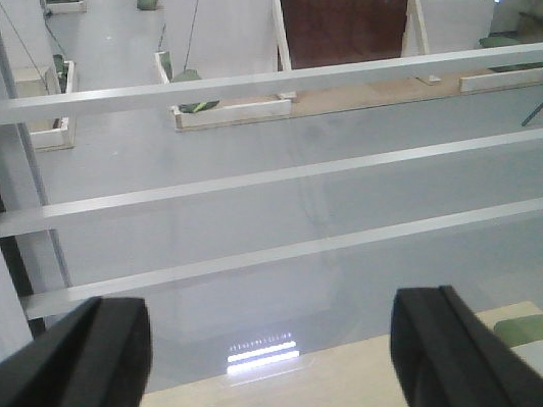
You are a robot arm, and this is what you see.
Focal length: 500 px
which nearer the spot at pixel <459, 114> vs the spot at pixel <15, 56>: The spot at pixel <15, 56>
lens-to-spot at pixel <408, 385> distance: 10.3 centimeters
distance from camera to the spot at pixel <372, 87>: 33.0 centimeters
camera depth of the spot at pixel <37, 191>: 30.4 centimeters
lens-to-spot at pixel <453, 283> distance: 45.2 centimeters
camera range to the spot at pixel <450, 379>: 8.6 centimeters
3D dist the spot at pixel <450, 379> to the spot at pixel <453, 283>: 39.1 centimeters
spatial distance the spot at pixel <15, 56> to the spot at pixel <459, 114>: 28.8 centimeters
